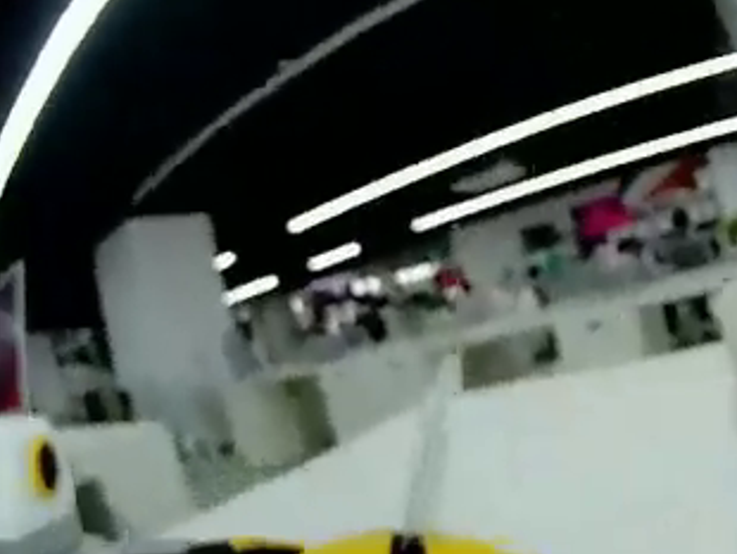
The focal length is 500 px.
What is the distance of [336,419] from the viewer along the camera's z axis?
9.946 ft

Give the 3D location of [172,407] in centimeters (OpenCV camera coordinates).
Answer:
(-169.7, 108.6, 399.5)

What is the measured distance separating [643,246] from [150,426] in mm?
4095

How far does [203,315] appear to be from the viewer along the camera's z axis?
4.384 meters

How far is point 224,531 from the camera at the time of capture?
0.544m

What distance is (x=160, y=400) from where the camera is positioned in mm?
3971

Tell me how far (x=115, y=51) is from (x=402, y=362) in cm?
257.1

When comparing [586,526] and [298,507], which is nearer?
[586,526]

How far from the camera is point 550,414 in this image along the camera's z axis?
26.84 inches

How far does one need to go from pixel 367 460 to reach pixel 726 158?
5.035 m

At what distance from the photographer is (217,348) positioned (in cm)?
433.4

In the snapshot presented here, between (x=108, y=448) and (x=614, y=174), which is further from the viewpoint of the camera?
(x=614, y=174)

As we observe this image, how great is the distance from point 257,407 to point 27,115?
259.8 cm

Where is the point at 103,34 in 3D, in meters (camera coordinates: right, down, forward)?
(-1.565, -1.426, 2.408)

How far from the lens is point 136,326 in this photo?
4080 mm

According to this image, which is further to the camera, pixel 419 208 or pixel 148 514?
pixel 419 208

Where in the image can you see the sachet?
(429, 436)

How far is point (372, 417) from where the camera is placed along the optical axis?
2.877 m
